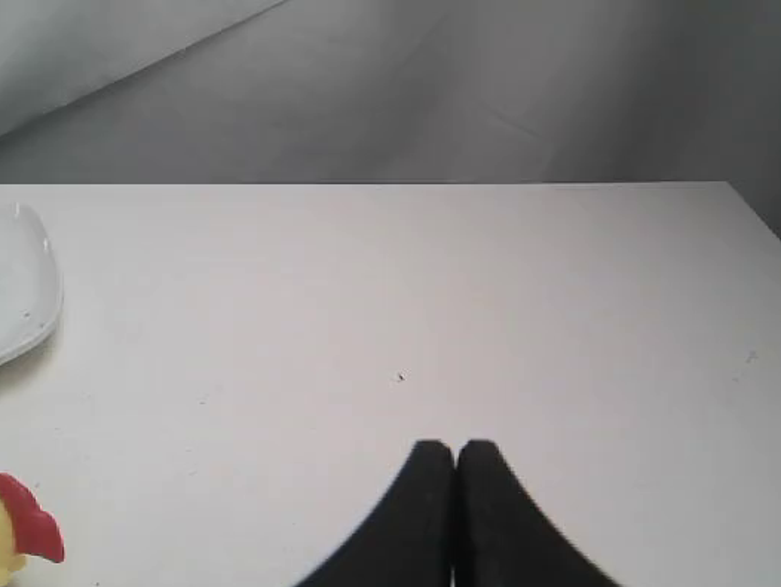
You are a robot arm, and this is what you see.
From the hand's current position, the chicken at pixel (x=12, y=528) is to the left.
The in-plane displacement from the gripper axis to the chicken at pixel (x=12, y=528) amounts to 166 millimeters to the left and 97 millimeters down.
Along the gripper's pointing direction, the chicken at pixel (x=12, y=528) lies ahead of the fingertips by 139 millimeters.
